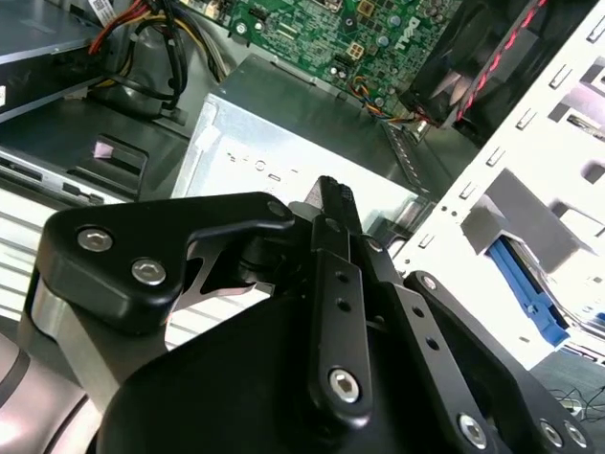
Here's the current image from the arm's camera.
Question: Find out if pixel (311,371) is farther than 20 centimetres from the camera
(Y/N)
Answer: N.

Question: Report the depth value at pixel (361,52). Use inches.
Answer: Approx. 11.8 inches.

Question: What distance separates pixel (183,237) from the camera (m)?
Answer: Approx. 0.087 metres.

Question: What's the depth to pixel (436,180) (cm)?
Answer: Approx. 24.7 centimetres.

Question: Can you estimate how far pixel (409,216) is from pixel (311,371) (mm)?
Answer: Approx. 179 millimetres.

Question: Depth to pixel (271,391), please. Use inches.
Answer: Approx. 2.6 inches.

